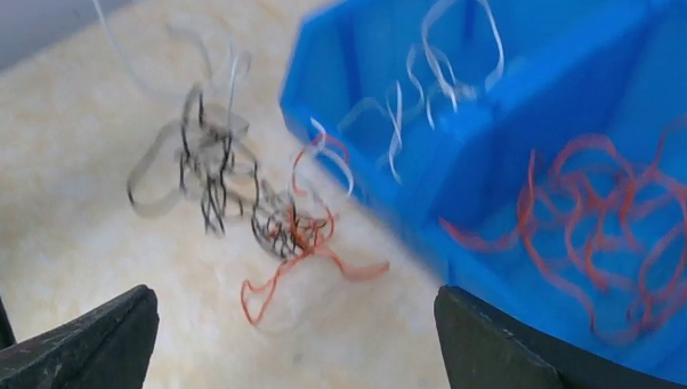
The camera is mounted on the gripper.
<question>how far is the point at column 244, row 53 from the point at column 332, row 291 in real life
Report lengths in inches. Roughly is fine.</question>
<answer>It comes to 12 inches.</answer>
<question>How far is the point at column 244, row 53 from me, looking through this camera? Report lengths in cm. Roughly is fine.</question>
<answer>Its depth is about 54 centimetres.</answer>
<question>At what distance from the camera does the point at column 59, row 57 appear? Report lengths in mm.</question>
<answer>It's about 576 millimetres away.</answer>
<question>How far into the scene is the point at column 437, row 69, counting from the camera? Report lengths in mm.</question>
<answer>That's 463 millimetres.</answer>
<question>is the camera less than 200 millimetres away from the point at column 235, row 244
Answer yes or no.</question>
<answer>no</answer>
